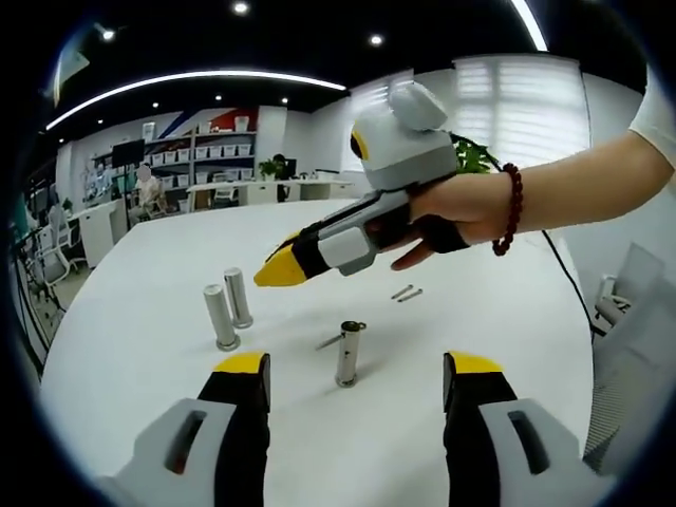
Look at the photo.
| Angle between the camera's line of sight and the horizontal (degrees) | 21 degrees |
